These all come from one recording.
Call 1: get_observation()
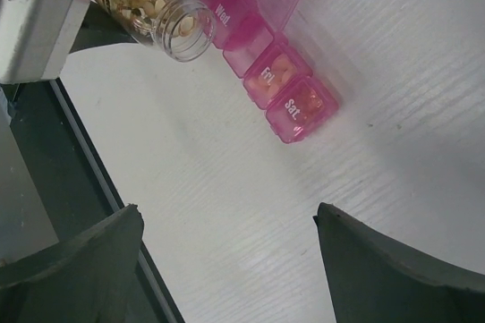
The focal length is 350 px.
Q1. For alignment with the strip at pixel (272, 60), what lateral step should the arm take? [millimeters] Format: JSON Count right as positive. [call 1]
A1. {"right_mm": 27}

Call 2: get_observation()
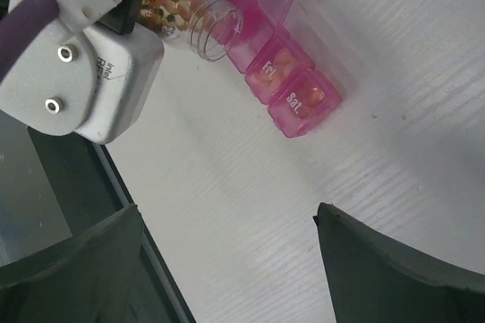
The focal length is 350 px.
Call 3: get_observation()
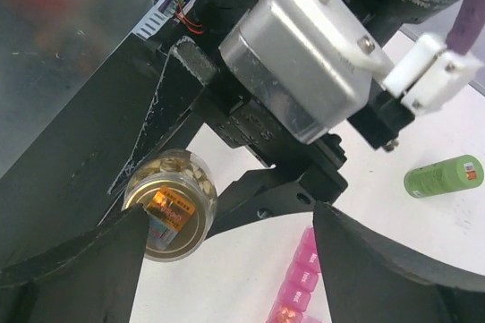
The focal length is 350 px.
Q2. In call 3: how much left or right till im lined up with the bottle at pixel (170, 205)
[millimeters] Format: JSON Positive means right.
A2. {"right_mm": -28}

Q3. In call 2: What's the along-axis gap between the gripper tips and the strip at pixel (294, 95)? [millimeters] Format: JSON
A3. {"value_mm": 91}

